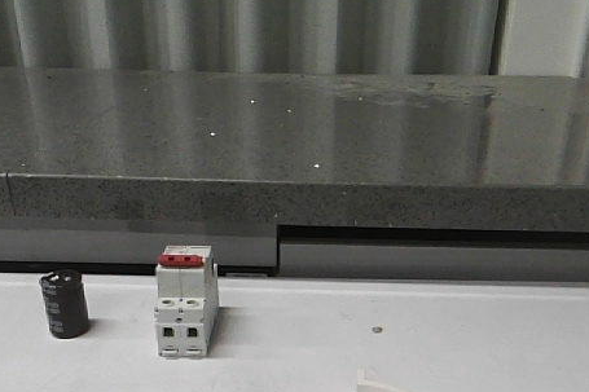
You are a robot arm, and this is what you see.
Query: the depth at the black cylinder @ (64, 293) (millimeters)?
Result: 479
Query: What's the physical length of the black cylinder @ (64, 293) (millimeters)?
Result: 52
